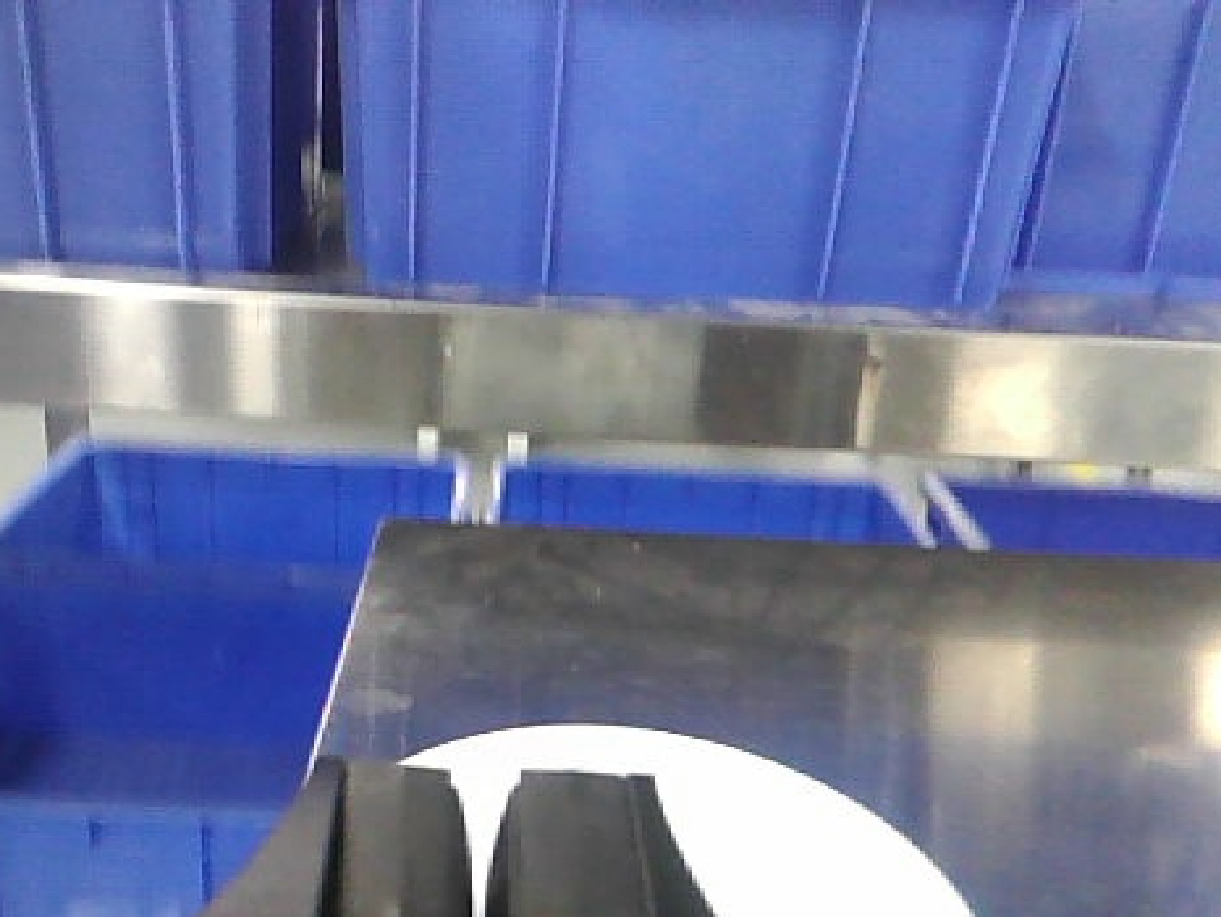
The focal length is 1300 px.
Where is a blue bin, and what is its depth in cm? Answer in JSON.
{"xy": [797, 150], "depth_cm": 62.0}
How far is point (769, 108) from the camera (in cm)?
61.3
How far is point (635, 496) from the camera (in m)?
1.260
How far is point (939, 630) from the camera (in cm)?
53.4
